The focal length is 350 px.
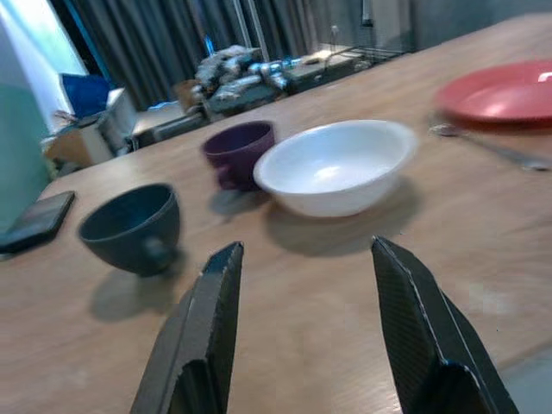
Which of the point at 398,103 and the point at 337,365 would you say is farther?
the point at 398,103

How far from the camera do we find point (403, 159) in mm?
298

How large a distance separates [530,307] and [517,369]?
4.3 cm

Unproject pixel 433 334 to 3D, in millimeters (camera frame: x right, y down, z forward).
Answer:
(30, 25, 68)

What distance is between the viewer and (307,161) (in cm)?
41.1

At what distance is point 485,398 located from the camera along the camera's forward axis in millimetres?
62

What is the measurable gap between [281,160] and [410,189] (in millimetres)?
142

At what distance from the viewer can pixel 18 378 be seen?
0.904ft

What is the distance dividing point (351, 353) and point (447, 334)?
159mm

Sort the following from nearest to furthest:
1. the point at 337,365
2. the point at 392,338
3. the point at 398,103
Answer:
the point at 392,338 < the point at 337,365 < the point at 398,103

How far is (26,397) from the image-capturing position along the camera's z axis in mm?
257

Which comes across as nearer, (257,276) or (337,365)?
(337,365)

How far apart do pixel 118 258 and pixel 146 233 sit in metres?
0.04

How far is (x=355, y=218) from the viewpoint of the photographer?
330mm

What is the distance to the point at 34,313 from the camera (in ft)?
1.12

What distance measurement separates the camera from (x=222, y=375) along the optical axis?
0.240 feet

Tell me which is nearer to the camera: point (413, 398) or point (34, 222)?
point (413, 398)

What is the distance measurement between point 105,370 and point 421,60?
31.26 inches

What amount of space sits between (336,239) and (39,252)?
1.307 ft

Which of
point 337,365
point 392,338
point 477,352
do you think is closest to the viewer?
point 477,352

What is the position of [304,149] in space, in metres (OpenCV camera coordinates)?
(0.030, -0.066, 0.412)

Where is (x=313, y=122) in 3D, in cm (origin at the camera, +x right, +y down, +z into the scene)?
(5.7, -14.1, 59.4)

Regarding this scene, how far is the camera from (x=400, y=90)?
0.61 meters
